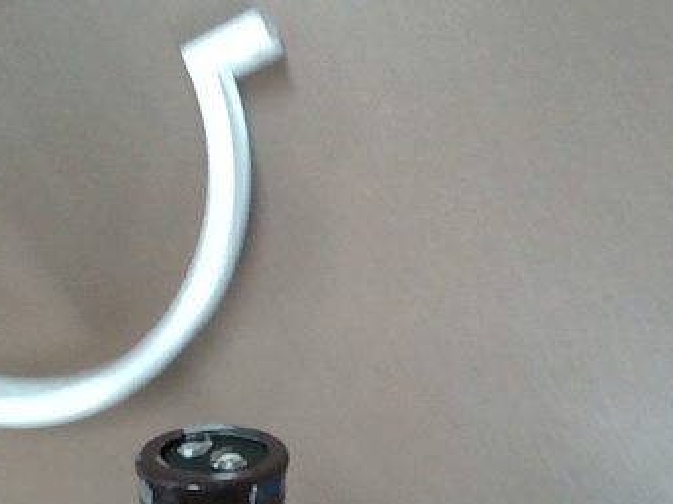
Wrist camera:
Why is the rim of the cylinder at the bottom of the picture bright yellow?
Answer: The rim is dark brown, not yellow.
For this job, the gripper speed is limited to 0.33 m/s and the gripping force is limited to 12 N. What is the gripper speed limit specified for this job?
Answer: 0.33 m/s
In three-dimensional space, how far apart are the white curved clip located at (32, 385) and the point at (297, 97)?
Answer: The distance is about 0.135 metres.
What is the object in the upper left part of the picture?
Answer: A curved, silver-white, handle-like bar
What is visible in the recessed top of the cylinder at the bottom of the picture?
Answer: Two shiny metallic pieces
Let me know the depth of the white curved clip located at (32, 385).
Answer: Roughly 0.256 metres.
